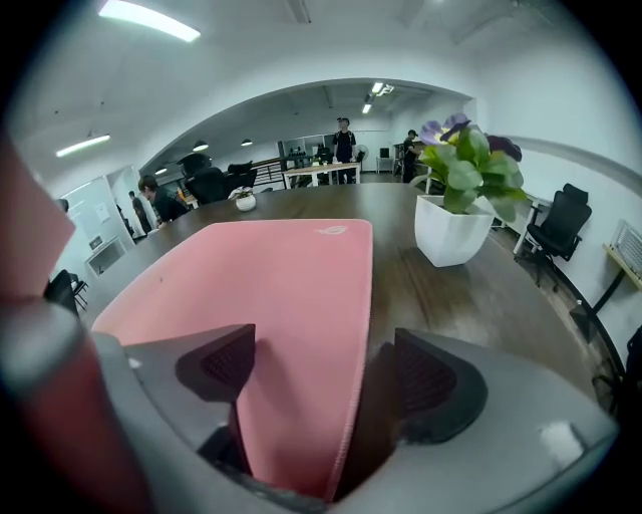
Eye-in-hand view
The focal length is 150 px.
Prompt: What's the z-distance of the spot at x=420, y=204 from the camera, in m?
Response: 0.152 m

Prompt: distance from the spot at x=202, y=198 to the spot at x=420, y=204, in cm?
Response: 151.7 cm

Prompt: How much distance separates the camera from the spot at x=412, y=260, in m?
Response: 0.169 m

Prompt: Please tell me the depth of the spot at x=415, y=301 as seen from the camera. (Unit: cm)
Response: 12.2 cm

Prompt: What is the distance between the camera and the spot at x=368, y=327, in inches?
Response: 4.3 in

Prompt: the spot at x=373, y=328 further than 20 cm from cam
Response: no

